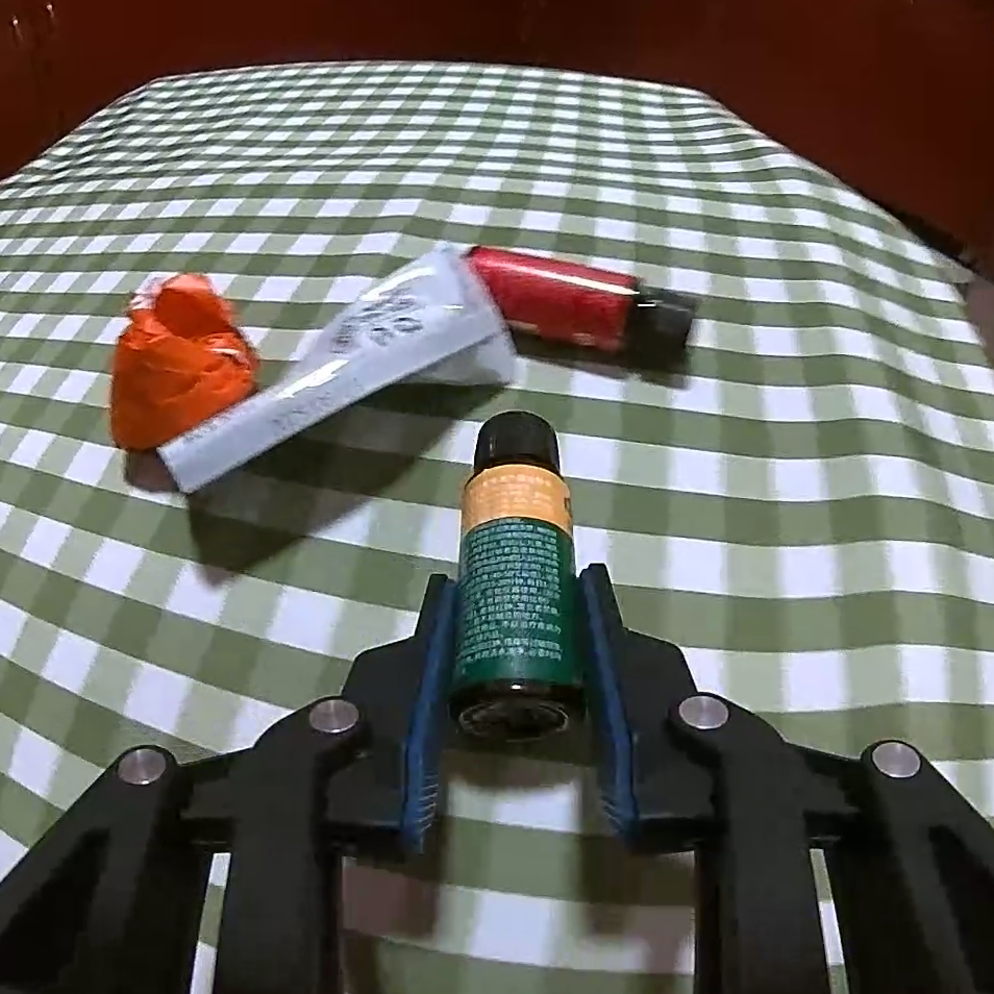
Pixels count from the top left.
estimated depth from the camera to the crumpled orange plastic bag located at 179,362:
0.141 m.
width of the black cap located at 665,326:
0.018 m.
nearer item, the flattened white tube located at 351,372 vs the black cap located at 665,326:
The flattened white tube.
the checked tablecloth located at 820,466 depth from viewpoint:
0.162 m.
